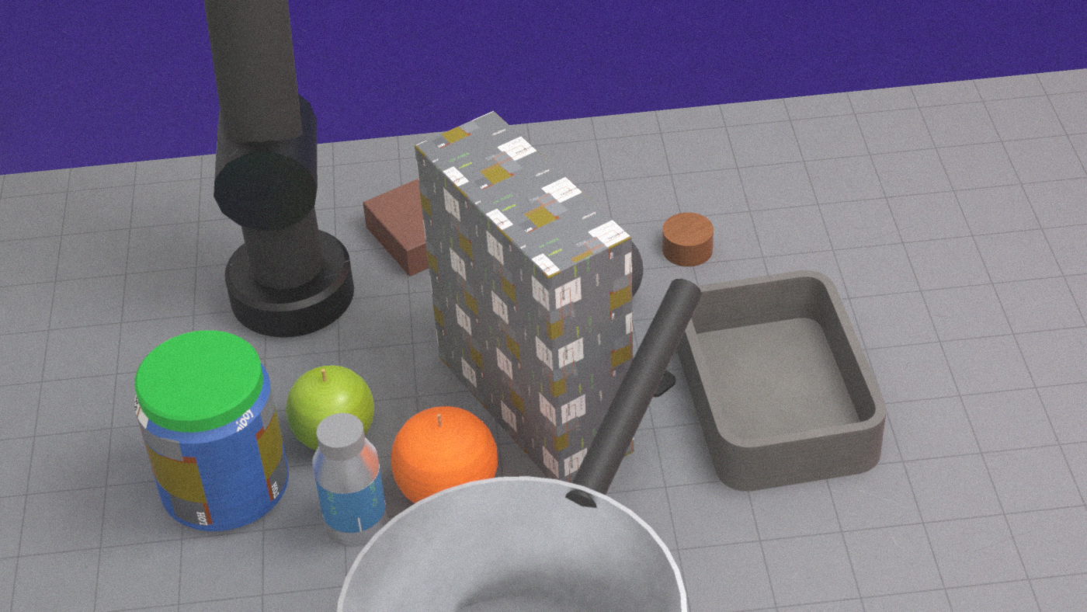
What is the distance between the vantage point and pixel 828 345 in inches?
52.41

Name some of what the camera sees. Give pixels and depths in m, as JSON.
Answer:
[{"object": "tray", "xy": [781, 382], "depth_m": 1.307}, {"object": "jar", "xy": [211, 430], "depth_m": 1.166}]

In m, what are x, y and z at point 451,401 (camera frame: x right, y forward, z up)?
(-0.066, 1.311, -0.069)

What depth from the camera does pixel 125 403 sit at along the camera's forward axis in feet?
4.343

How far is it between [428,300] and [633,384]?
0.295 metres

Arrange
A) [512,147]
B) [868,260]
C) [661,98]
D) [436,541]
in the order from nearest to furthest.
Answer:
1. [436,541]
2. [512,147]
3. [868,260]
4. [661,98]

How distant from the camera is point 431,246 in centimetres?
125.8

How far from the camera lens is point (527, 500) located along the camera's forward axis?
3.657 feet

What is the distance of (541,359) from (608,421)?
7.3 cm

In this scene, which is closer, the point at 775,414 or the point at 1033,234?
the point at 775,414

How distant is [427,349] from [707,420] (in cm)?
22.7

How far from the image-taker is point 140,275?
142.4cm

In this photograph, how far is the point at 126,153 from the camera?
10.050 ft

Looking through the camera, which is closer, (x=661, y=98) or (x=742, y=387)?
(x=742, y=387)

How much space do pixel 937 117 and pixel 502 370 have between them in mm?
500

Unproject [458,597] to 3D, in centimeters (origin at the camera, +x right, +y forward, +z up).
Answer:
(-5.4, 116.4, -18.7)

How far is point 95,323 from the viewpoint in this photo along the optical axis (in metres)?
1.386

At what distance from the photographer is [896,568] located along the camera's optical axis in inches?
46.67
